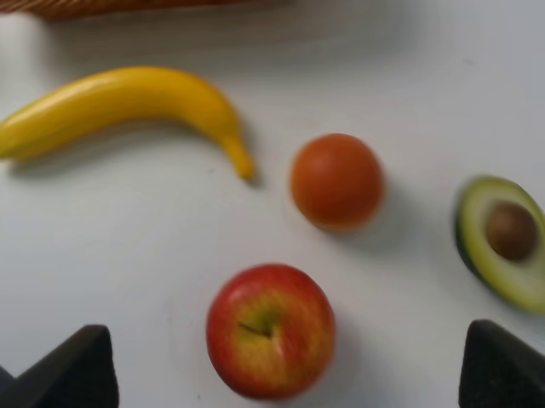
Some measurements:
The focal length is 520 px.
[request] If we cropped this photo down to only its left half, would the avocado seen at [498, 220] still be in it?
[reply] no
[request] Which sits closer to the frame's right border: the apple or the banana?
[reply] the apple
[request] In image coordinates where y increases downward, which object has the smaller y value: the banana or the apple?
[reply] the banana
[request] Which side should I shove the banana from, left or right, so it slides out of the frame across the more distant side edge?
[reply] left
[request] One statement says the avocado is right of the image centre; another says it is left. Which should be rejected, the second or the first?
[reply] the second
